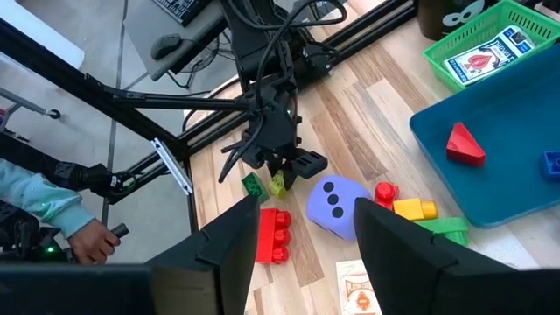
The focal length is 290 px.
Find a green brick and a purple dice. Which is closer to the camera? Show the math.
Green brick: at (254, 186), depth ≈ 57.5 cm
Purple dice: at (335, 192), depth ≈ 42.6 cm
Comparison: 42.6 < 57.5
Answer: purple dice
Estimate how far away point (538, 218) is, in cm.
36.7
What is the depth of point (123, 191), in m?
0.784
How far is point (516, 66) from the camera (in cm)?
41.0
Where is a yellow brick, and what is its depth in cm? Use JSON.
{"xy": [415, 209], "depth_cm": 41.0}
